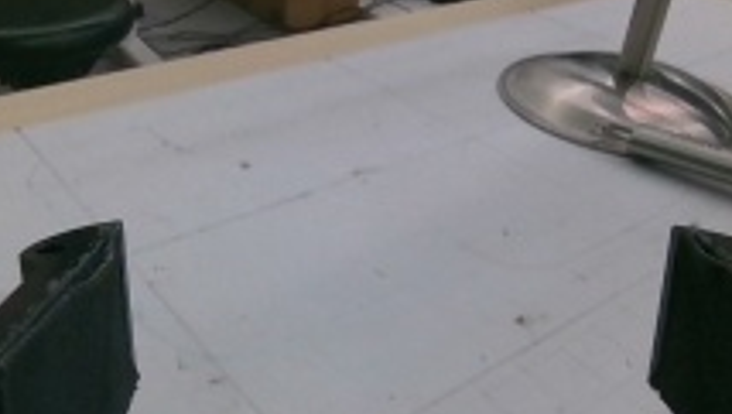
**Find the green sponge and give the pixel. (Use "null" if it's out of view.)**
null

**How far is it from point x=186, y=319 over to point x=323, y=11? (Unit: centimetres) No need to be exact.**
About 207 cm.

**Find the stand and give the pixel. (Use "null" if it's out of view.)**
x=627, y=97

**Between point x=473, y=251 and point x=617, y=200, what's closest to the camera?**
Point x=473, y=251.

